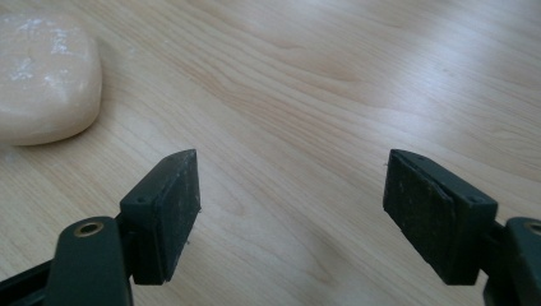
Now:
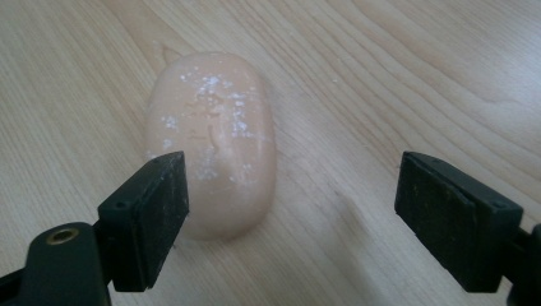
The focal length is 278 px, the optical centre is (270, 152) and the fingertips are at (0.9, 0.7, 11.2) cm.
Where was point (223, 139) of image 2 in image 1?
[42, 54]
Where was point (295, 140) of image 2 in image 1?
[129, 79]
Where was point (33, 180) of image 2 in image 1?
out of view
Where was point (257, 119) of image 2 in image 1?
[78, 45]
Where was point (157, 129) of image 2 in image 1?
out of view
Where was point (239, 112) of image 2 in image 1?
[60, 40]
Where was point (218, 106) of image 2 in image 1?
[40, 36]
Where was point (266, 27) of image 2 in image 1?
[107, 12]
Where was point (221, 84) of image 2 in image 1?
[44, 23]
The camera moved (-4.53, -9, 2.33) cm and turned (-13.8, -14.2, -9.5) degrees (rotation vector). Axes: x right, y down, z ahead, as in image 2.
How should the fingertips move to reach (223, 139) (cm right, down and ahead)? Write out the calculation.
Same point in image 1: (42, 54)
Lens distortion: small
Without the rotation = (42, 54) rotated by (13.8, 14.2, 9.5) degrees = (142, -39)
Parallax in y = -39 - 139 = -178 px
Pixels from centre = -39 - 152 = -191 px
Depth = (focal length * move down - pixels from centre * move ahead) / parallax = (278 * (-9) - (-191) * 2.33) / (-178) = (-2502 - (-445.03)) / (-178) = -2056.97 / (-178) = 11.6 cm
Right of the camera = (x - centre x) * depth / focal length = (223 - 270) * 11.6 / 278 = -2.0 cm
Down from the camera = (y - centre y) * depth / focal length = (139 - 152) * 11.6 / 278 = -0.5 cm
From the fingertips = (right, down, depth) - fingertips = (-2.0, -0.5, 11.6) - (0.9, 0.7, 11.2) = (-2.9, -1.2, 0.4) cm
Would the fingertips close on that exact spot? maybe
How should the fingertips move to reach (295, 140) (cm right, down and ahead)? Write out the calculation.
Same point in image 1: (129, 79)
Lens distortion: small
Without the rotation = (129, 79) rotated by (13.8, 14.2, 9.5) degrees = (217, -7)
Parallax in y = -7 - 140 = -147 px
Pixels from centre = -7 - 152 = -159 px
Depth = (focal length * move down - pixels from centre * move ahead) / parallax = (278 * (-9) - (-159) * 2.33) / (-147) = (-2502 - (-370.47)) / (-147) = -2131.53 / (-147) = 14.5 cm
Right of the camera = (x - centre x) * depth / focal length = (295 - 270) * 14.5 / 278 = 1.3 cm
Down from the camera = (y - centre y) * depth / focal length = (140 - 152) * 14.5 / 278 = -0.6 cm
From the fingertips = (right, down, depth) - fingertips = (1.3, -0.6, 14.5) - (0.9, 0.7, 11.2) = (0.4, -1.3, 3.3) cm
Would the fingertips close on that exact spot? no
